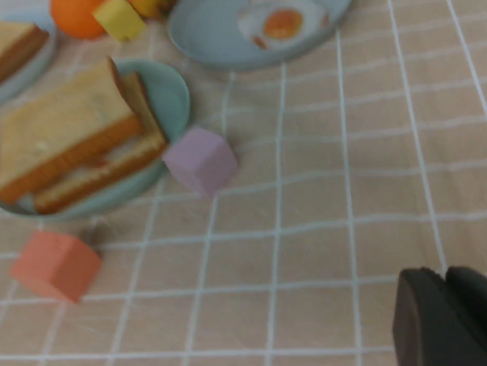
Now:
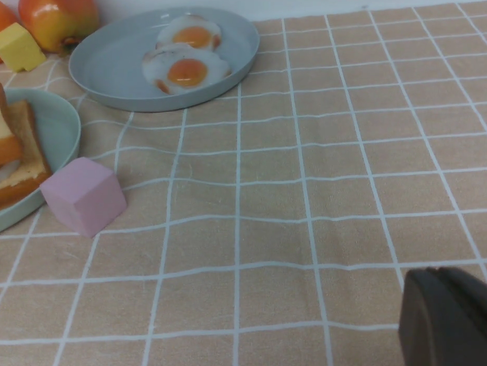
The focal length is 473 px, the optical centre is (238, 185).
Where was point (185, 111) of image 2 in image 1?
[284, 65]
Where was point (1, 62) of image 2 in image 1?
[105, 33]
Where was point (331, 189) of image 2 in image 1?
[445, 135]
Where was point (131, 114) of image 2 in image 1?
[232, 74]
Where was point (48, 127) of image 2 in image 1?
[158, 95]
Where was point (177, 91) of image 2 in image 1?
[274, 45]
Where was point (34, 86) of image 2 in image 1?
[139, 54]
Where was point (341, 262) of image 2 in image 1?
[460, 211]
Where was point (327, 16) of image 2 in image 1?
out of view
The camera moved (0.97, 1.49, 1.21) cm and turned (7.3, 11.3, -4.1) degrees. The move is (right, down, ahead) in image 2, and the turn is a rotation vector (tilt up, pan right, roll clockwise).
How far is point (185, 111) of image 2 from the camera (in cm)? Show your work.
Same point in image 1: (284, 65)
Lens distortion: small
With the camera's turn undone = (284, 65) rotated by (-7.3, -11.3, 4.1) degrees = (197, 128)
Disparity in y = 128 − 111 = 17 px
Pixels from centre = 128 − 185 = -57 px
Depth = (focal length × move down − pixels from centre × move ahead) / disparity = (473 × 1.49 − (-57) × 1.21) / 17 = (704.77 − (-68.97)) / 17 = 773.74 / 17 = 45.5 cm
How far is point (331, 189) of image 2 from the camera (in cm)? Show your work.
Same point in image 1: (445, 135)
Lens distortion: small
With the camera's turn undone = (445, 135) rotated by (-7.3, -11.3, 4.1) degrees = (342, 208)
Disparity in y = 208 − 189 = 19 px
Pixels from centre = 208 − 185 = 23 px
Depth = (focal length × move down − pixels from centre × move ahead) / disparity = (473 × 1.49 − 23 × 1.21) / 19 = (704.77 − 27.83) / 19 = 676.94 / 19 = 35.6 cm
